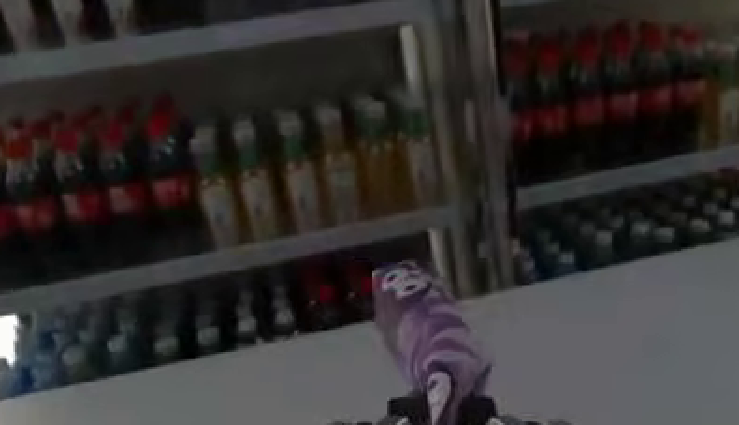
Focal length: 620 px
Prompt: What depth does the camera see the spot at 73,175 at?
Response: The camera sees the spot at 73,175 at a depth of 1016 mm.

Prompt: Out of the spot at 466,38 and the spot at 637,416, which one is the farther away?
Response: When the spot at 466,38 and the spot at 637,416 are compared by camera distance, the farther is the spot at 466,38.

Prompt: The spot at 472,143 vs the spot at 184,102, which is nearer the lens?
Response: From the camera's viewpoint, the closer of the spot at 472,143 and the spot at 184,102 is the spot at 472,143.

Prompt: So how far away from us is the spot at 311,43 in this picture?
Response: The spot at 311,43 sits 1350 mm from the camera.

Prompt: How far are the spot at 363,298 and the spot at 184,102 from each other?
Response: Measured in 3D, the distance from the spot at 363,298 to the spot at 184,102 is 573 mm.

Prompt: What depth would a depth sensor at the camera report for the spot at 363,298?
Response: The spot at 363,298 has a depth from the camera of 1140 mm.

Prompt: how far apart the spot at 637,416 and the spot at 311,43
Response: The straight-line distance between the spot at 637,416 and the spot at 311,43 is 1118 mm.

